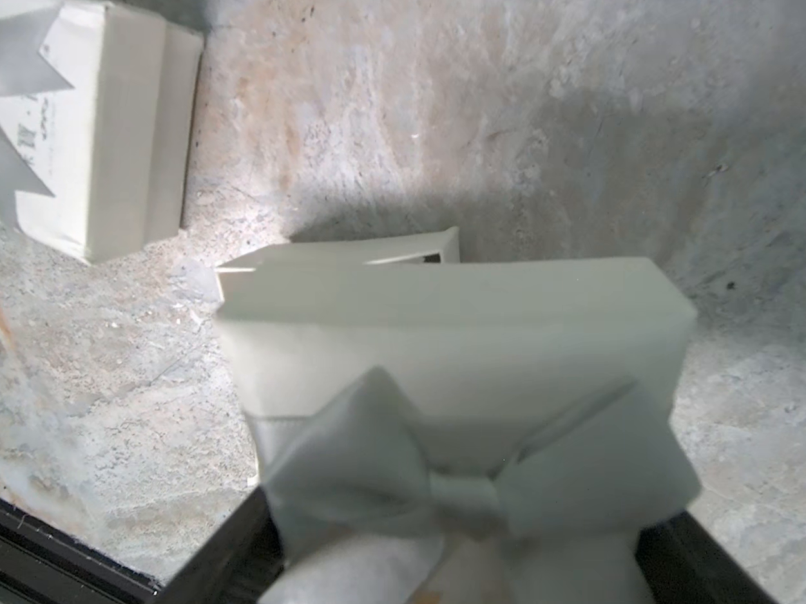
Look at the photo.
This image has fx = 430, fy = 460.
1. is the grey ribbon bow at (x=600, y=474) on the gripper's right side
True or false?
true
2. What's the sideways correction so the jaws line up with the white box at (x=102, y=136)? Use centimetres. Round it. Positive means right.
-10
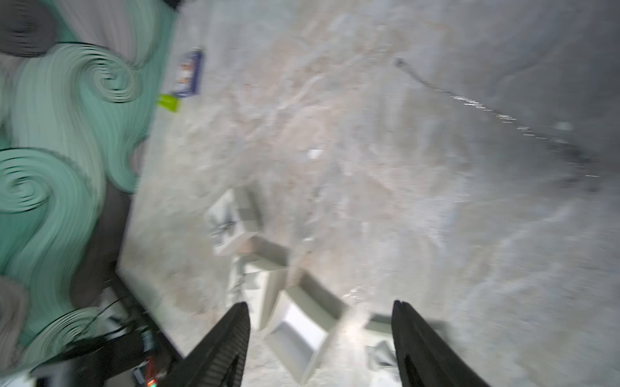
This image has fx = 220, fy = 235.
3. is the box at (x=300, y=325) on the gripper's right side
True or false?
false
